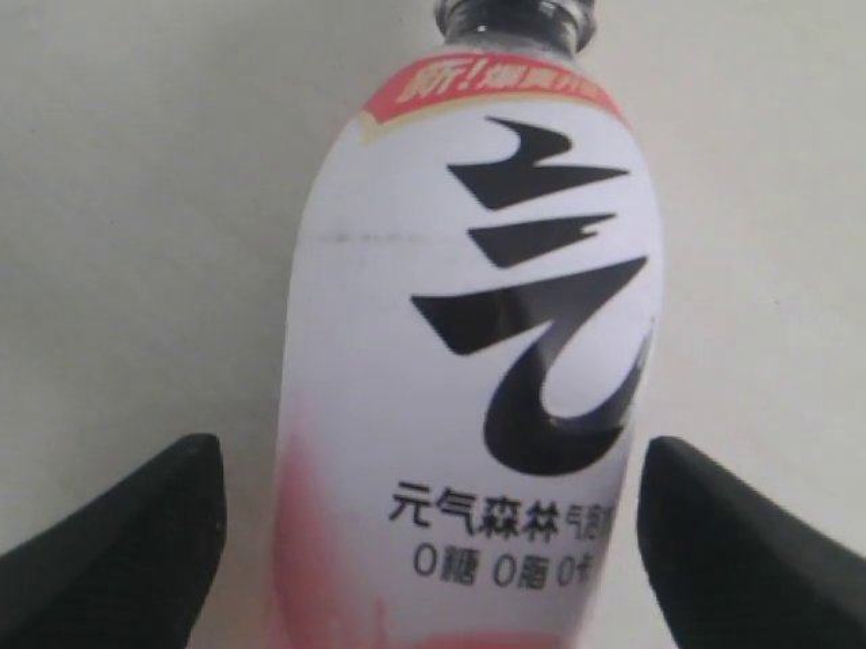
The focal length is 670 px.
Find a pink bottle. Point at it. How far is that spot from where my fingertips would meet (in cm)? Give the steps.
Where the fingertips would meet: at (439, 485), depth ≈ 12.0 cm
Pink bottle: at (476, 296), depth ≈ 9.2 cm
Forward = object depth - fingertip depth = 9.2 - 12.0 = -2.8 cm
Right of the fingertips ≈ 0.5 cm
Down from the fingertips ≈ -3.4 cm
Distance = √(forward² + right² + down²) = √((-2.8)² + 0.5² + (-3.4)²) = 4.4 cm
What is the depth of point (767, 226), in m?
0.17
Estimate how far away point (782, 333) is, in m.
0.17
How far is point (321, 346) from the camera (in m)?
0.10
